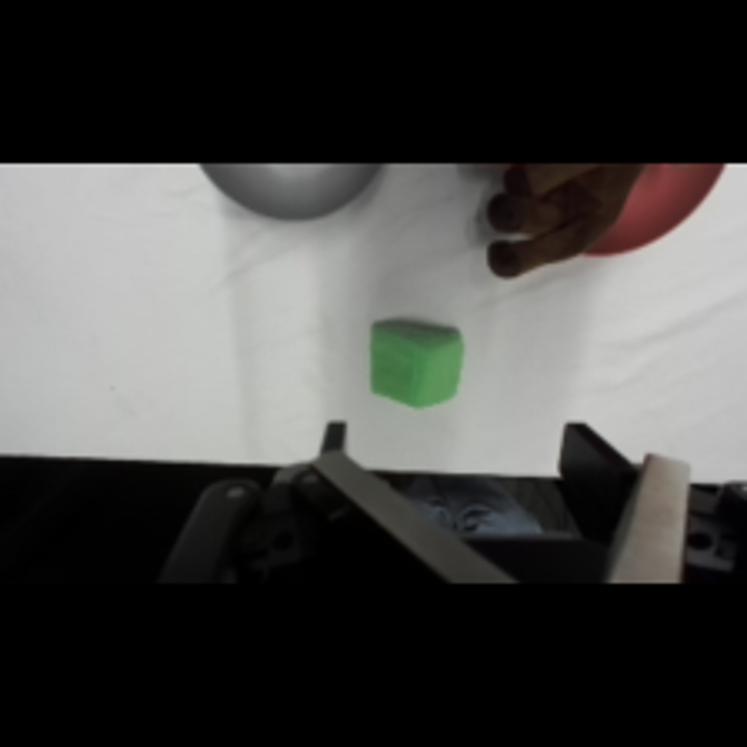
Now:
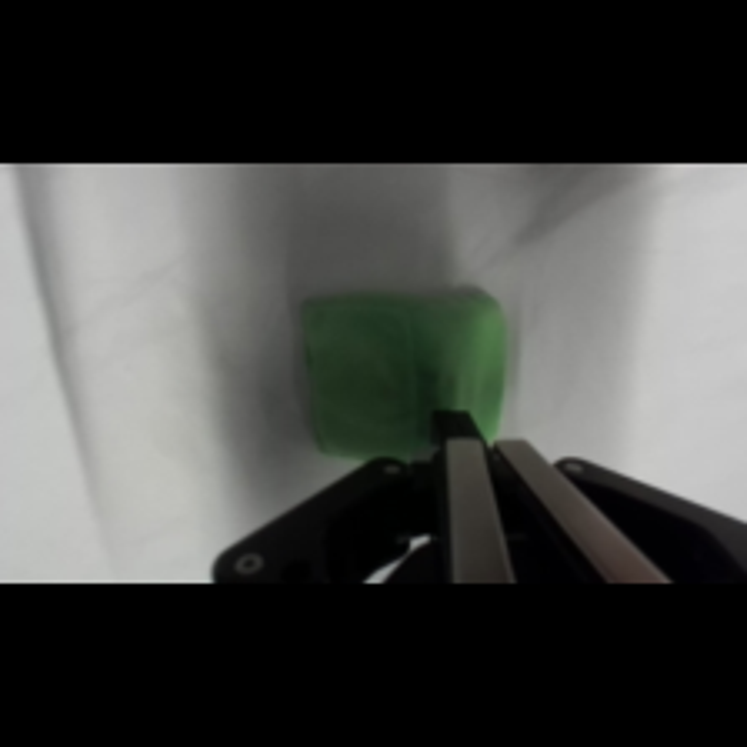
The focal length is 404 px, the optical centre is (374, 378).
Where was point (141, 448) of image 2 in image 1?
[298, 378]
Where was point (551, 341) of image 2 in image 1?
[488, 355]
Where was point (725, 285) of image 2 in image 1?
[583, 337]
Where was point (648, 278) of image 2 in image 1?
[540, 330]
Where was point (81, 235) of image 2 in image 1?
[290, 291]
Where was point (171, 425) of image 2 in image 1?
[312, 370]
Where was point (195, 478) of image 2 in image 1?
[318, 394]
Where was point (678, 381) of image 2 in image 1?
[555, 381]
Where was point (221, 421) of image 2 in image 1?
[332, 371]
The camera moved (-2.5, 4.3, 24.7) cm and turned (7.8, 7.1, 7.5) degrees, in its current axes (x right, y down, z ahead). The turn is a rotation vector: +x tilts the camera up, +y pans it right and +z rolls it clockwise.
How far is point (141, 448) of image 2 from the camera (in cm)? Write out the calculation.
Match in image 1: (298, 378)
Lens distortion: small
Corrected for the turn = (298, 378) rotated by (-7.8, -7.1, -7.5) degrees = (248, 448)
Parallax in x = 248 - 141 = 107 px
Pixels from centre = 248 - 374 = -126 px
Depth = (focal length * move right - pixels from centre * move ahead) / parallax = (404 * (-2.5) - (-126) * 24.7) / 107 = (-1010 - (-3112.2)) / 107 = 2102.2 / 107 = 19.6 cm
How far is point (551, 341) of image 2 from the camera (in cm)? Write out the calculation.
Match in image 1: (488, 355)
Lens distortion: small
Corrected for the turn = (488, 355) rotated by (-7.8, -7.1, -7.5) degrees = (435, 399)
Parallax in x = 435 - 551 = -116 px
Pixels from centre = 435 - 374 = 61 px
Depth = (focal length * move right - pixels from centre * move ahead) / parallax = (404 * (-2.5) - 61 * 24.7) / (-116) = (-1010 - 1506.7) / (-116) = -2516.7 / (-116) = 21.7 cm
